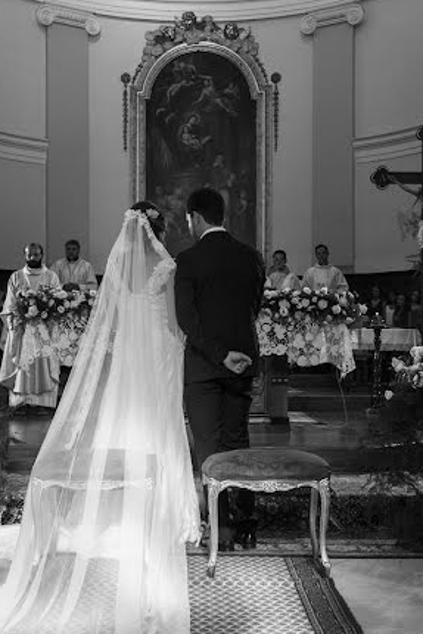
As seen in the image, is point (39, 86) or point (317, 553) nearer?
point (317, 553)

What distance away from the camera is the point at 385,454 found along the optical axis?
5389mm

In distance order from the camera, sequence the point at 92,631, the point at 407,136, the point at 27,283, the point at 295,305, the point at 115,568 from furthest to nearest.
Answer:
the point at 407,136, the point at 27,283, the point at 295,305, the point at 115,568, the point at 92,631

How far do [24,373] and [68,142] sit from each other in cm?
664

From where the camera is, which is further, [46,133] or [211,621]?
[46,133]

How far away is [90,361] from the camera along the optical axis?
433cm

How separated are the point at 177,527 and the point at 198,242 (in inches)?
57.5

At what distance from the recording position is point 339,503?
571cm

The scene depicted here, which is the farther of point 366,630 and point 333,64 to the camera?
point 333,64

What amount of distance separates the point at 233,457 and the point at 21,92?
11125mm

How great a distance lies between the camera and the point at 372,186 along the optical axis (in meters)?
14.6

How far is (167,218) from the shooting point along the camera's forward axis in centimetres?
1474

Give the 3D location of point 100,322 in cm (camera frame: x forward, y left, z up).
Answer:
(445, 52, -2)

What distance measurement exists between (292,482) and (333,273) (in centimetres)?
875

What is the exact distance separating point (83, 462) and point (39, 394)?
5.12 m

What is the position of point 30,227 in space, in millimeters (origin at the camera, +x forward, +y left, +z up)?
(14559, 2814, 1383)

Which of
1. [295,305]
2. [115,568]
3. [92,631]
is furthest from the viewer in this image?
[295,305]

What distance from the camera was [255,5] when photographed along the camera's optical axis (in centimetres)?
1533

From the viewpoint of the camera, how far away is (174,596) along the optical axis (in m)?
3.85

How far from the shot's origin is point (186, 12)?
47.5ft

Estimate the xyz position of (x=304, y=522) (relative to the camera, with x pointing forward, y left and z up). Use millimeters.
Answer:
(5688, -553, -1223)

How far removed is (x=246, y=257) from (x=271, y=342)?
2.98m

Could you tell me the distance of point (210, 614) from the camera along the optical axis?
161 inches
